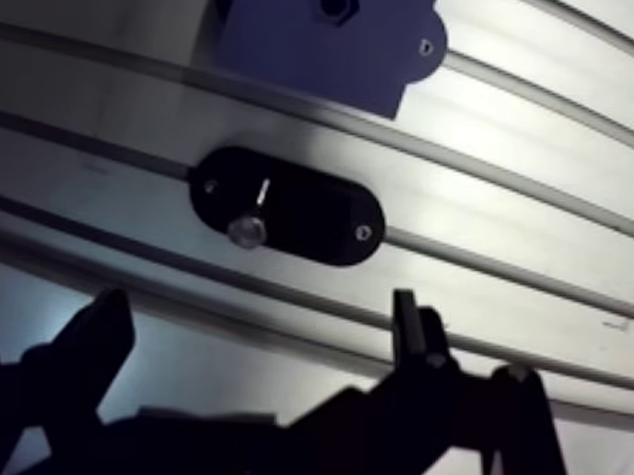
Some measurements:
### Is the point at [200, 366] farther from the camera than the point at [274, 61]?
Yes.

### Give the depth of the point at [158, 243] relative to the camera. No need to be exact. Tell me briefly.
295 millimeters from the camera.

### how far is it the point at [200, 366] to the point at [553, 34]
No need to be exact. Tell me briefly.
Straight line: 272 millimeters.

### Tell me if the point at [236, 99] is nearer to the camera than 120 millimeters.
No.

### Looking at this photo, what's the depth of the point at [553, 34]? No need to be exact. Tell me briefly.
Somewhere near 257 millimeters.

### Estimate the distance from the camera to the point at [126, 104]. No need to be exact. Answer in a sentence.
It's roughly 274 millimeters from the lens.

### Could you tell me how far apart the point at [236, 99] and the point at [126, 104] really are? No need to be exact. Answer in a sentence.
I'd say 60 millimeters.

